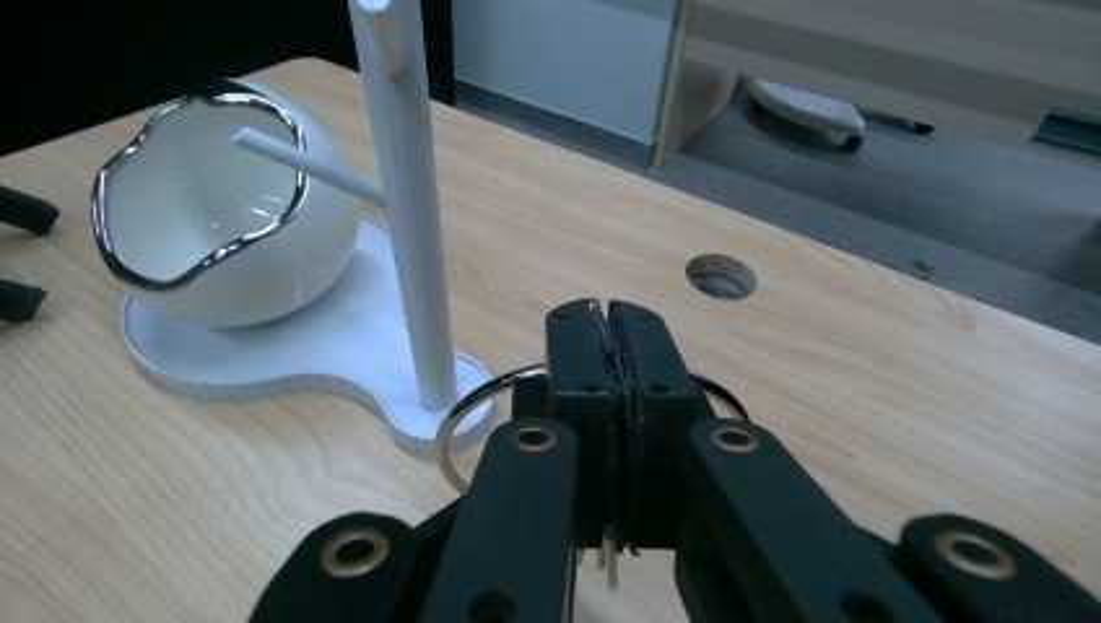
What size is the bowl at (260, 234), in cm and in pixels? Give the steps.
Actual span ≈ 12.4 cm
Edge pixels: (142, 299), (318, 123)
Span in pixels = √((318 − 142)² + (299 − 123)²) = 249 px
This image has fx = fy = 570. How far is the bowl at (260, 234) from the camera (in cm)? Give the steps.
Distance = focal length × actual span / span in pixels = 570 × 12.4 / 249 = 28.4 cm
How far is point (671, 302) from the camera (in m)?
0.376
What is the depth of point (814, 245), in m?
0.430
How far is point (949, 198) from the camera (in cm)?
163.8
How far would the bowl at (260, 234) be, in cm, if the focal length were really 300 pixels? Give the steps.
Distance = focal length × actual span / span in pixels = 300 × 12.4 / 249 = 14.9 cm
